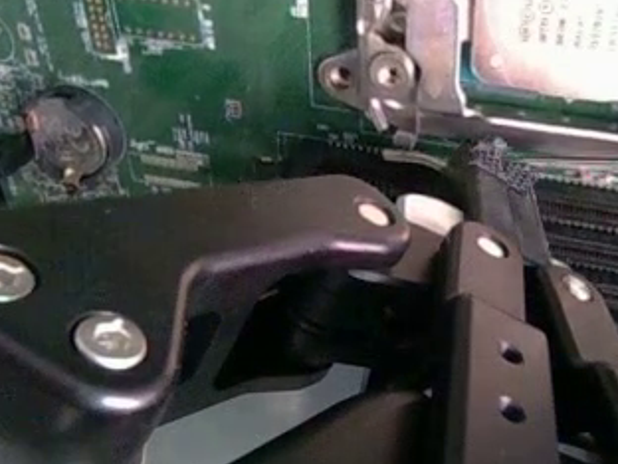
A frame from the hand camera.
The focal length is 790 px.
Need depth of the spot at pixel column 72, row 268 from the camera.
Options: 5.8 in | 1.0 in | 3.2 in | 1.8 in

3.2 in

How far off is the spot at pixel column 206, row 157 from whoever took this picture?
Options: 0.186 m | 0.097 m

0.186 m

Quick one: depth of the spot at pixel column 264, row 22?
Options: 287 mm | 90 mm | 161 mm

161 mm

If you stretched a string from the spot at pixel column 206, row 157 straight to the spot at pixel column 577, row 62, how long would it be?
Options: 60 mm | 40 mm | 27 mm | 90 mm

90 mm

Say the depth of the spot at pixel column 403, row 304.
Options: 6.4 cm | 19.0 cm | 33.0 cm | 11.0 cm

11.0 cm

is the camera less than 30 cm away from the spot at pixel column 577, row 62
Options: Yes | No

Yes

